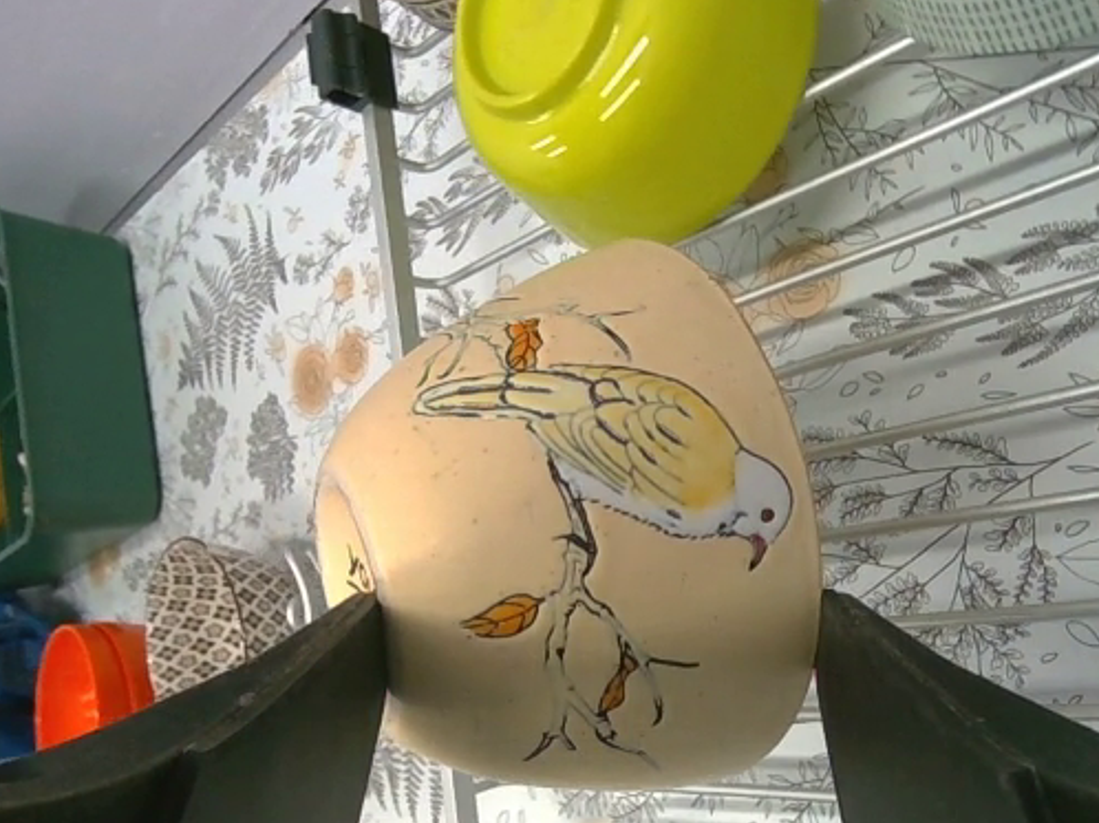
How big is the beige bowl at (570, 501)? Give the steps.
Physical span ~ 9.0 cm
Edge pixels: (472, 320), (688, 782)
Span in the image = sqrt((688 - 472)**2 + (782 - 320)**2) = 510 px
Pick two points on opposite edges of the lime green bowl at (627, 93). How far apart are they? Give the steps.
Physical span ~ 9.4 cm
Edge pixels: (460, 103), (797, 103)
Span in the image = 797 - 460 = 337 px
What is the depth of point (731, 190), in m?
0.236
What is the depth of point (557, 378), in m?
0.141
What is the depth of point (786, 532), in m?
0.137
